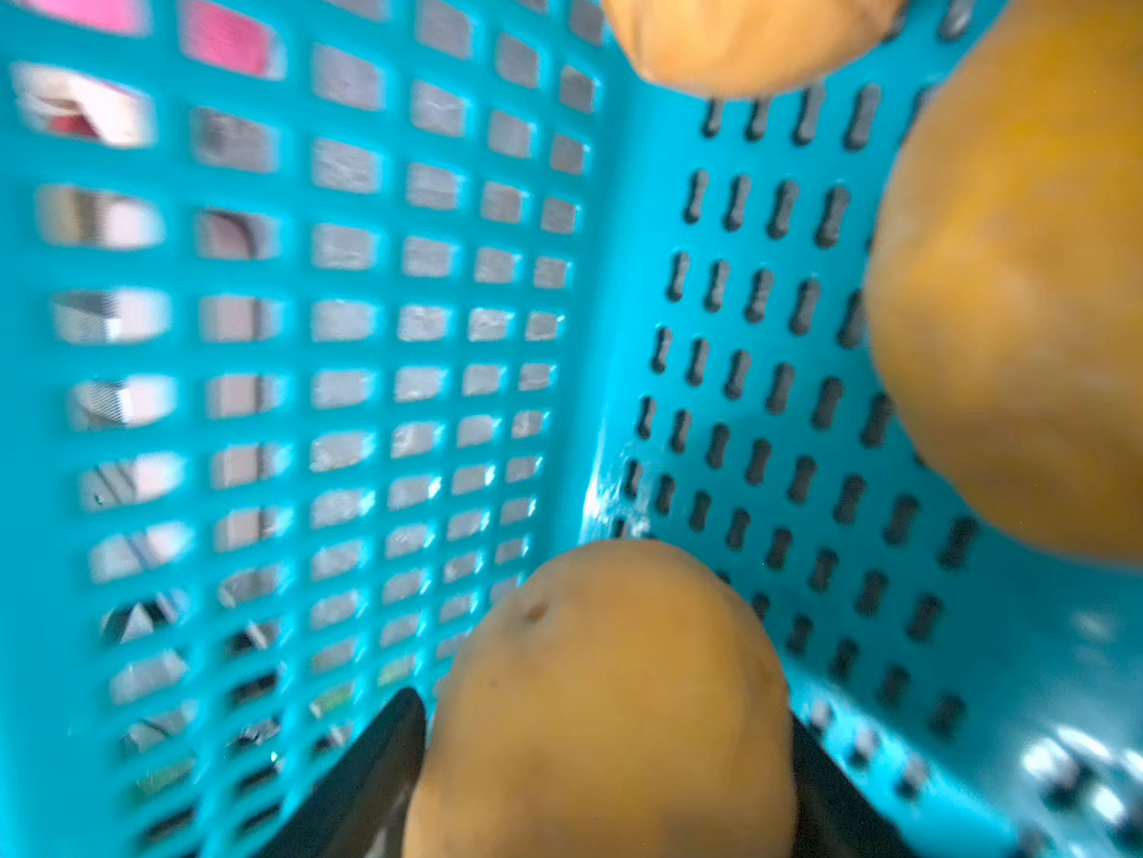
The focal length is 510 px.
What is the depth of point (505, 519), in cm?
12.9
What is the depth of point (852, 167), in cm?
8.6
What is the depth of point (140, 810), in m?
0.083
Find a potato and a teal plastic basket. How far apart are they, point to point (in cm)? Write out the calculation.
Potato: pixel (608, 759), depth ≈ 6.4 cm
Teal plastic basket: pixel (532, 267), depth ≈ 10.5 cm
Gap in the image plane ≈ 7.1 cm
Depth gap = 10.5 − 6.4 = 4.1 cm
Total distance = √(gap in the image plane² + depth gap²) = √(7.1² + 4.1²) = 8.2 cm
